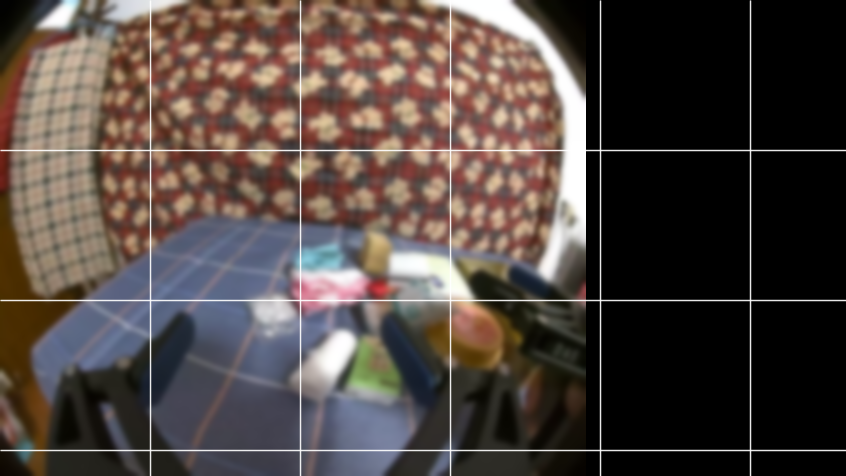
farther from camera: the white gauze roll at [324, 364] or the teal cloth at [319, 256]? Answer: The teal cloth is the farther one.
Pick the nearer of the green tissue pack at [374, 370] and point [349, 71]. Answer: Closer: the green tissue pack at [374, 370]
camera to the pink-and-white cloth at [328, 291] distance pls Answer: It's 26.2 cm away.
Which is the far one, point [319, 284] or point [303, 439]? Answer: Point [319, 284] is more distant.
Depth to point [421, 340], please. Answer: Roughly 7.5 cm from the viewpoint.
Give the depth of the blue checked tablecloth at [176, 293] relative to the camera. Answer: That's 29.1 cm.
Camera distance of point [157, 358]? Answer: 6.6 cm from the camera.
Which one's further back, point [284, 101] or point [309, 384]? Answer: That's point [284, 101].
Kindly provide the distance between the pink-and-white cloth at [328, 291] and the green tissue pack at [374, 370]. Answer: Best guess: 11.3 cm.
